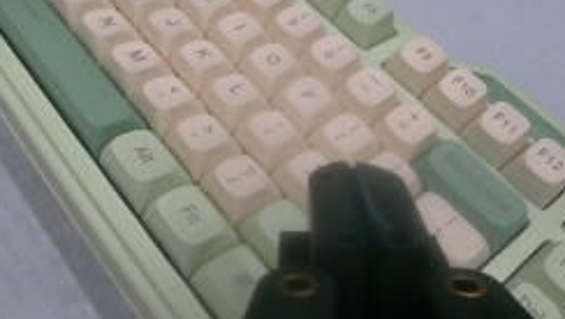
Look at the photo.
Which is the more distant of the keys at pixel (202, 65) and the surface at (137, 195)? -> keys at pixel (202, 65)
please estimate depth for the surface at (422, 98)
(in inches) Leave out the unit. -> 7.0
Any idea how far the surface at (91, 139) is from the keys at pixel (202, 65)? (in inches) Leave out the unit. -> 1.7
